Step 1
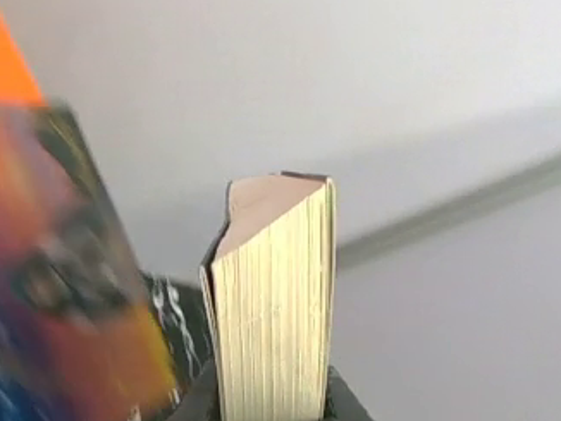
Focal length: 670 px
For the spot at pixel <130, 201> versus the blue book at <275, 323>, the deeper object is the spot at pixel <130, 201>.
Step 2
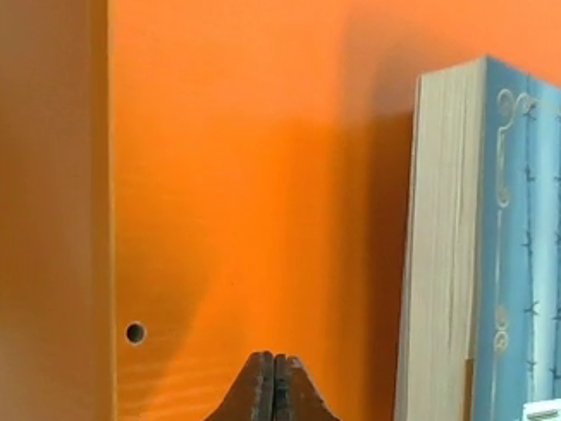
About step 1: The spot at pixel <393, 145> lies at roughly 770 mm from the camera.
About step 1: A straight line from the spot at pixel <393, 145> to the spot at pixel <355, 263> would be 307 mm long.
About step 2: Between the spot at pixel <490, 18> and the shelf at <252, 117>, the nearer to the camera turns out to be the shelf at <252, 117>.
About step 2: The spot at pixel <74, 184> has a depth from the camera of 182 mm.
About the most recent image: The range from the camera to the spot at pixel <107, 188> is 166 mm.
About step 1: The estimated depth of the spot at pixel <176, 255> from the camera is 935 mm.
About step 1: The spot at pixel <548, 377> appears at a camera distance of 860 mm.
